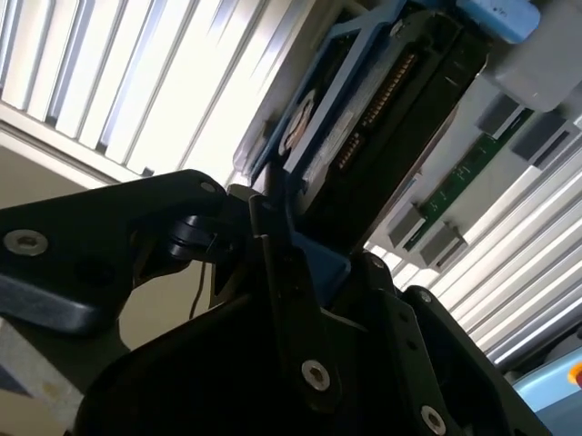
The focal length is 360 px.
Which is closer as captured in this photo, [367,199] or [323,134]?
[367,199]

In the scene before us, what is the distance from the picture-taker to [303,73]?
25.1 centimetres

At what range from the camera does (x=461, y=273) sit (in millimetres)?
347

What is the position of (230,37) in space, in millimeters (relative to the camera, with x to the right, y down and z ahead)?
(-42, -127, 255)

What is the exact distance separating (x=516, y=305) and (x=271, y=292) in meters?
0.374

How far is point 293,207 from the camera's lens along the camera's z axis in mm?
132

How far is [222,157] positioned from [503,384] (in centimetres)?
25.6

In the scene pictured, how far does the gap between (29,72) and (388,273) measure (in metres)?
0.309

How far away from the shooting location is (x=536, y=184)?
0.297 m

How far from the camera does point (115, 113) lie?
0.288 metres

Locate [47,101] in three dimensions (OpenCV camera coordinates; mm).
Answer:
(-194, -92, 286)

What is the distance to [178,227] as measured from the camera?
10.1 cm

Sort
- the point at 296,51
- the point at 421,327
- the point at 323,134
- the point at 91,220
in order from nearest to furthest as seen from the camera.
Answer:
the point at 91,220 < the point at 421,327 < the point at 323,134 < the point at 296,51

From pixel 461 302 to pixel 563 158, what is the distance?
162 mm

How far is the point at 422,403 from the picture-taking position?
0.224 feet

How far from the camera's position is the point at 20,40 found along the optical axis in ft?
0.865

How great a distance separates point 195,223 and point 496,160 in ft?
0.861

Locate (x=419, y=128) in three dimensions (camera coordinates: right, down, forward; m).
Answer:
(0.040, -0.027, 0.111)

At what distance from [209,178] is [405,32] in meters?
0.078

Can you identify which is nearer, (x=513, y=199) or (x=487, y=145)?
(x=487, y=145)

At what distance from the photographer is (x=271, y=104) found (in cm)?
26.3

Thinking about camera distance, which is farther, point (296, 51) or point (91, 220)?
point (296, 51)

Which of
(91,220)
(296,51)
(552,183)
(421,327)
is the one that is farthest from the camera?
(552,183)
